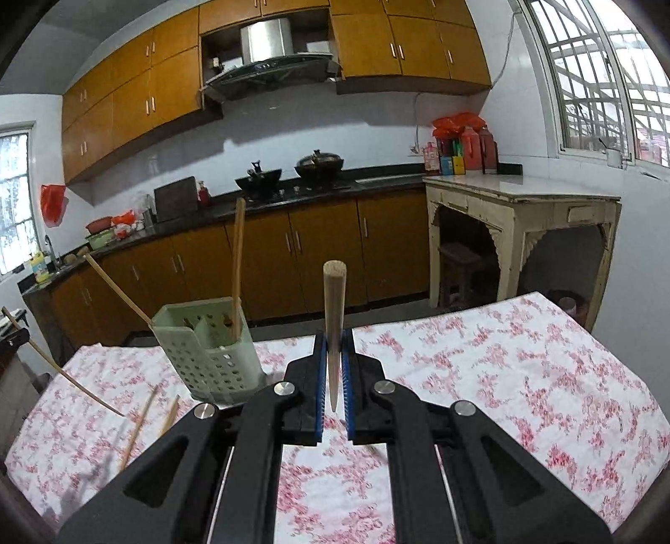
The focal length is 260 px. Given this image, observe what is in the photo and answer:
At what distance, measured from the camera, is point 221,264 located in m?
1.46

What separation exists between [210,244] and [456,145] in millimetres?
1844

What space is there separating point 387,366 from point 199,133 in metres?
2.11

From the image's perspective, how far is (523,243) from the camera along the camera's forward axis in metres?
0.66

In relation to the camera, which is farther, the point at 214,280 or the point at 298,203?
the point at 214,280

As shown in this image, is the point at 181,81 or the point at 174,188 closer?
the point at 181,81

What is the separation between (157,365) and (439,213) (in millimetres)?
1406

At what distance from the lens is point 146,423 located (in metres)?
0.28

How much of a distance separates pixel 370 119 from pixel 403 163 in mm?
431

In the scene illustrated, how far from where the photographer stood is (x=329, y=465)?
0.764 feet

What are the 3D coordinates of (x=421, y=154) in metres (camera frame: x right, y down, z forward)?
(0.681, -0.921, 1.817)

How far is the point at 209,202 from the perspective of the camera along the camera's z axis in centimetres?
179.6

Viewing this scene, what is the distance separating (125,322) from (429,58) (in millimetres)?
2981

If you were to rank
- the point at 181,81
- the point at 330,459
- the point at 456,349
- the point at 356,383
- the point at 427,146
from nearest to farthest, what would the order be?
the point at 356,383 < the point at 330,459 < the point at 456,349 < the point at 181,81 < the point at 427,146

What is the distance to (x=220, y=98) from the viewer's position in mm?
1426

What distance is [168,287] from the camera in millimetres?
1486

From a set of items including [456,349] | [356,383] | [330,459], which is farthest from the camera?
[456,349]

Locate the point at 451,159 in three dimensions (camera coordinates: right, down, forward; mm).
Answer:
(853, -824, 1648)

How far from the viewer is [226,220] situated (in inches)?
53.73

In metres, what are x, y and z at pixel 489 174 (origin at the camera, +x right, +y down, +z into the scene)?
(1.011, -0.639, 1.393)

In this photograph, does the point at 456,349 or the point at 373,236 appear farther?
the point at 373,236

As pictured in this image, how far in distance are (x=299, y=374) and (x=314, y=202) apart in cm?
134.9

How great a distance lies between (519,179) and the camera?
98.1 cm
